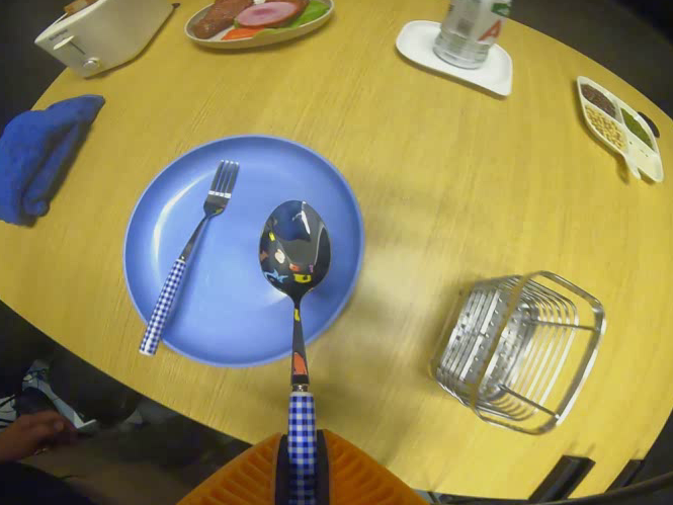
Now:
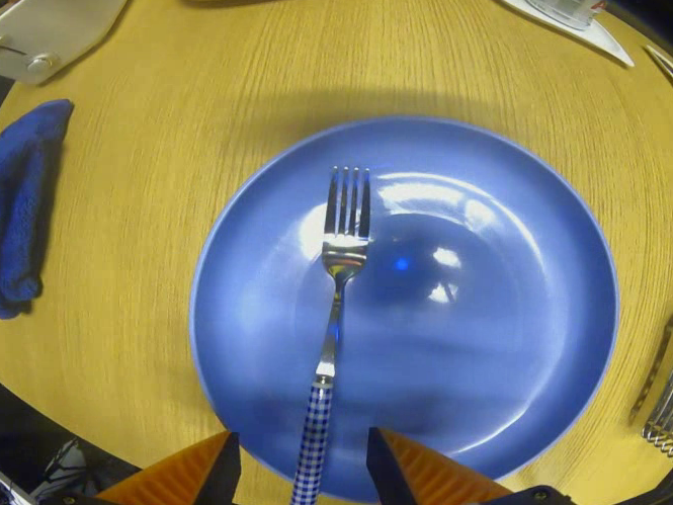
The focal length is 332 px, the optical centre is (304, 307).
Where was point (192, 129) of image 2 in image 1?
[165, 133]
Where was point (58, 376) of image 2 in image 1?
[34, 272]
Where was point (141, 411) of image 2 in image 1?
[80, 294]
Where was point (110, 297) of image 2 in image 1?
[90, 218]
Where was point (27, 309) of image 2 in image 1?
[31, 222]
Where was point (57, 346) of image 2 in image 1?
[43, 249]
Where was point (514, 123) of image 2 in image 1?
[340, 142]
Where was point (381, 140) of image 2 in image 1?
[243, 147]
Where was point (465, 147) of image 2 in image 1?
[287, 152]
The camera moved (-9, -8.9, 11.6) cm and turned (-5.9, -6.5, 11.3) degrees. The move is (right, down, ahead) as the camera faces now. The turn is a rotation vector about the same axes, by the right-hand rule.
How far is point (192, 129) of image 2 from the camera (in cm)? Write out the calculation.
In image 1: (165, 133)
Lens distortion: too large to triangulate
Depth by eye ≈ 16.4 cm
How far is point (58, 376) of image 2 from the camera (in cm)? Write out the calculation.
In image 1: (34, 272)
Lens distortion: too large to triangulate
Depth by eye ≈ 22.2 cm
